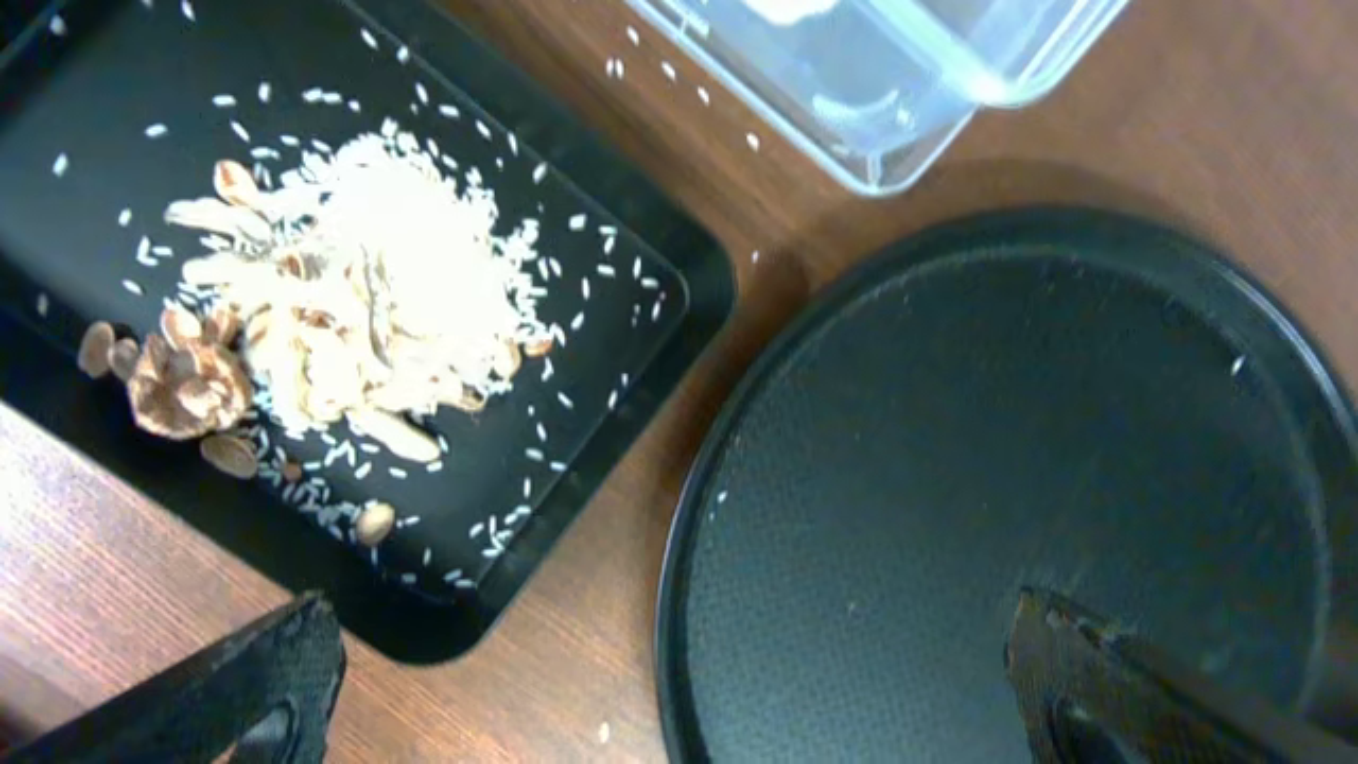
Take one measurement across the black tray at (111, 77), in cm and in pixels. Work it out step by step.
Real size: about 19.3 cm
Edges: (137, 484), (475, 40)
Size in pixels = sqrt((475 - 137)^2 + (484 - 40)^2) = 558 px
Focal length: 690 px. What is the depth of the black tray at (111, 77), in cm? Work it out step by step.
Depth = focal length * real size / size in pixels = 690 * 19.3 / 558 = 23.9 cm
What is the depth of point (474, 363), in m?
0.28
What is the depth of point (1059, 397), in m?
0.32
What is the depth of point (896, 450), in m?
0.31
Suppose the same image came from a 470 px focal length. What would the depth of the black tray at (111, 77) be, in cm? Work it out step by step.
Depth = focal length * real size / size in pixels = 470 * 19.3 / 558 = 16.3 cm
